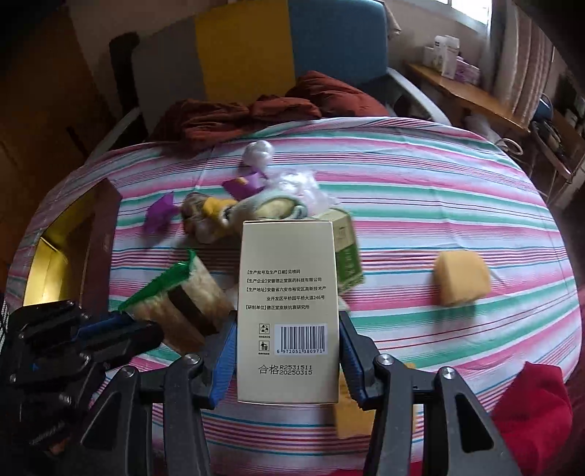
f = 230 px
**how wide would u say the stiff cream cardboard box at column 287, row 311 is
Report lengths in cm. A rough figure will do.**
about 5 centimeters

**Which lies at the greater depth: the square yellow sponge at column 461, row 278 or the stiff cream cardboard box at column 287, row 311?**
the square yellow sponge

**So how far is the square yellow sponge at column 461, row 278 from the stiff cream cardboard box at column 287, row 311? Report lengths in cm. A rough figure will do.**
about 19 centimeters

